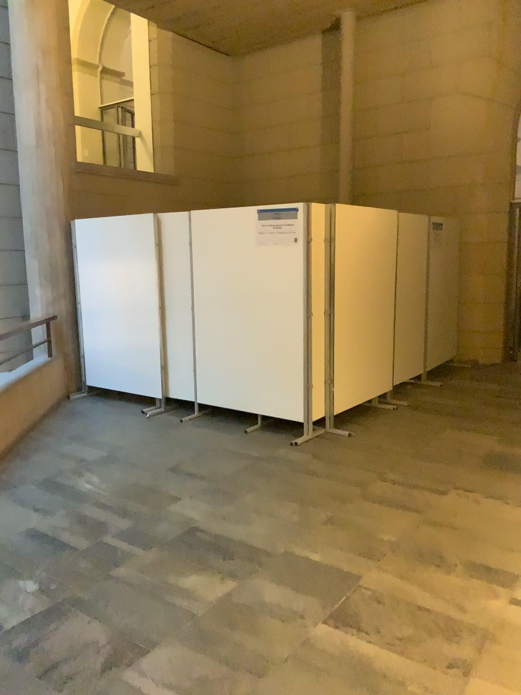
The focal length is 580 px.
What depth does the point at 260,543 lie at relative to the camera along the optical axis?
3.06 metres

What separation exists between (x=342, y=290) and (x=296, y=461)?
1507mm

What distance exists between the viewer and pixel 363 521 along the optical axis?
328cm

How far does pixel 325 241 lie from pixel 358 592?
2828 mm

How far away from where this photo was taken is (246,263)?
493cm

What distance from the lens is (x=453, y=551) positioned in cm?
294

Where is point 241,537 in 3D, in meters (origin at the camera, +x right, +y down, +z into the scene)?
(-0.10, 1.07, 3.12)

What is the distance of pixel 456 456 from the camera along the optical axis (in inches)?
168

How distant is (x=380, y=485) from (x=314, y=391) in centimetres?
120

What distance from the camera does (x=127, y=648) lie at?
225 centimetres

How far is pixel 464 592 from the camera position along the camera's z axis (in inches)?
102

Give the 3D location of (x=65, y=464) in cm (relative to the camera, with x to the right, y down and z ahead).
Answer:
(-143, 92, 425)

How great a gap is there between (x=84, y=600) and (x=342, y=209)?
3435 millimetres

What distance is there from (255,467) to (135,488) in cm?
88

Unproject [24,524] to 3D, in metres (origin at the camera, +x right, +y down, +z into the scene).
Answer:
(-1.35, 1.05, 3.31)

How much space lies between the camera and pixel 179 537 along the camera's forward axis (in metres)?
3.14

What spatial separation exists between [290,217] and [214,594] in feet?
9.86

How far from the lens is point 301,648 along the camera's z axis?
223cm
